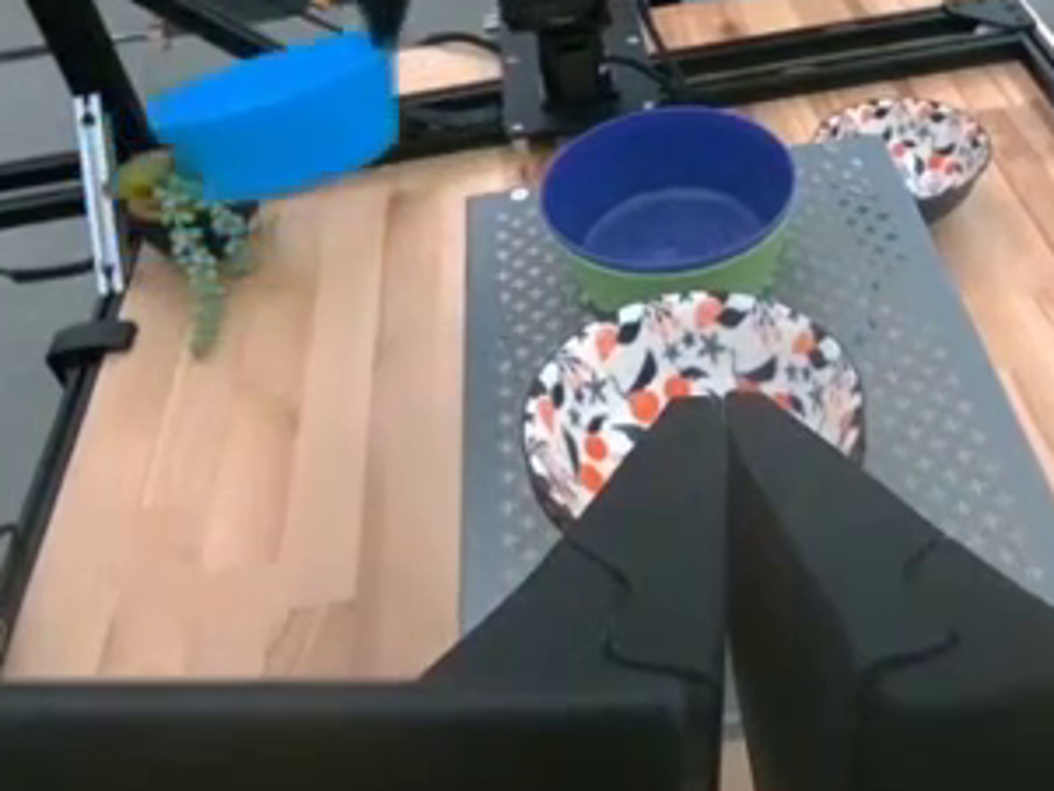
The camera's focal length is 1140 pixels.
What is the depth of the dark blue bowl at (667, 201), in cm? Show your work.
Real size ≈ 11.9 cm
Edges: (544, 189), (793, 189)
Size in the image = 793 - 544 = 249 px
Distance = focal length · real size / size in the image = 1140 · 11.9 / 249 = 54.5 cm
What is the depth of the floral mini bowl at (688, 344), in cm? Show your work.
Real size ≈ 11.9 cm
Edges: (526, 432), (847, 356)
Size in the image = √((847 - 526)² + (432 - 356)²) = 330 px
Distance = focal length · real size / size in the image = 1140 · 11.9 / 330 = 41.1 cm
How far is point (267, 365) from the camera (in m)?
0.772
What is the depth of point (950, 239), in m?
0.779
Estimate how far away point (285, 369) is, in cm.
76.7
